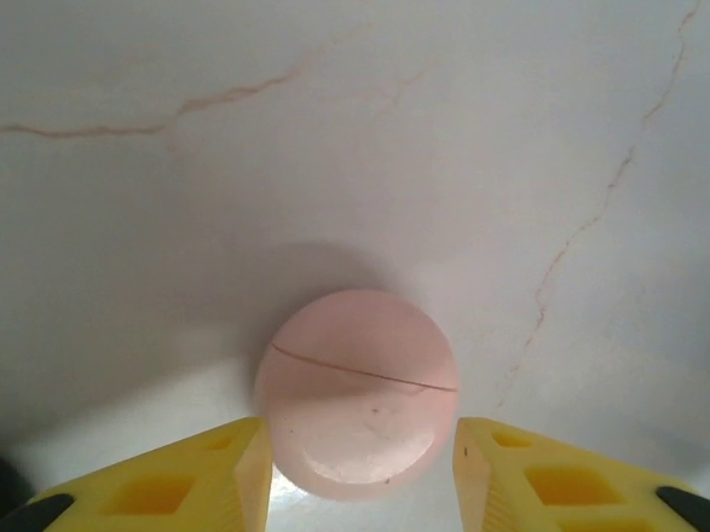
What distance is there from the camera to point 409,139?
124 millimetres

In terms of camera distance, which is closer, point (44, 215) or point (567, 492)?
point (567, 492)

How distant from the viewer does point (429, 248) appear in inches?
5.20

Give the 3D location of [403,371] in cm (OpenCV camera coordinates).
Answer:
(1.0, 2.3, 10.2)

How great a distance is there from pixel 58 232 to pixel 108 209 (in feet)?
0.033

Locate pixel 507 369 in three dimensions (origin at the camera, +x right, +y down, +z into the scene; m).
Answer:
(0.049, 0.033, 0.152)

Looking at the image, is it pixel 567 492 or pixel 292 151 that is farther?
pixel 292 151

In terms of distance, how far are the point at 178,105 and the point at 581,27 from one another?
0.405 feet

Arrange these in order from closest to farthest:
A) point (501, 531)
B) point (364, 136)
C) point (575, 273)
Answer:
point (501, 531) < point (364, 136) < point (575, 273)

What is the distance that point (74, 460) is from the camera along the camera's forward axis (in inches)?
3.93

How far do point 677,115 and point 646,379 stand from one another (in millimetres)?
102

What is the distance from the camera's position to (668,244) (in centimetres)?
18.1

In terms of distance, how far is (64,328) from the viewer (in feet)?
0.313

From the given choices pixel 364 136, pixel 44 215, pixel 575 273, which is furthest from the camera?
pixel 575 273

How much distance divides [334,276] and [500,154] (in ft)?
0.202

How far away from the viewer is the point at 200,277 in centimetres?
10.6

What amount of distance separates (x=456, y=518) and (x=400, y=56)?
14.0 centimetres

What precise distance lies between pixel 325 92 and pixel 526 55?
0.065 meters

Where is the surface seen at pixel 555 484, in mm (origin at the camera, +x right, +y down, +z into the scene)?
(29, 31, 68)

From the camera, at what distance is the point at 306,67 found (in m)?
0.109

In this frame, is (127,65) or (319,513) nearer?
(127,65)

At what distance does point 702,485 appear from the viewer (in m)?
0.220

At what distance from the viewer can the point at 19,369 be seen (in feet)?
0.305
